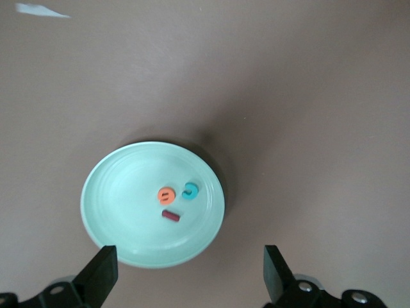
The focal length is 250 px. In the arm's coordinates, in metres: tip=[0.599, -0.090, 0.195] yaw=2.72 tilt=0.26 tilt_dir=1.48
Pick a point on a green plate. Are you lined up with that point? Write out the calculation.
Green plate: pixel (122, 186)
Where the gripper would land: (187, 158)
Error right in the image: about -0.095 m
Error up in the image: about -0.040 m
Image right, in the arm's axes = (cos(yaw), sin(yaw)) = (cos(2.72), sin(2.72)) = (-0.912, 0.409)
Image up, in the arm's axes = (-sin(yaw), cos(yaw)) = (-0.409, -0.912)
Move = error right * image right + error up * image up = -0.095 * (-0.912, 0.409) + (-0.040) * (-0.409, -0.912) = (0.103, -0.002) m
Target = tip + move = (0.599, -0.090) + (0.103, -0.002) = (0.702, -0.092) m
Distance to move = sqrt(0.103^2 + (-0.002)^2) = 0.103 m
Lined up (within 0.02 m)? 0.103 >= 0.02, so no
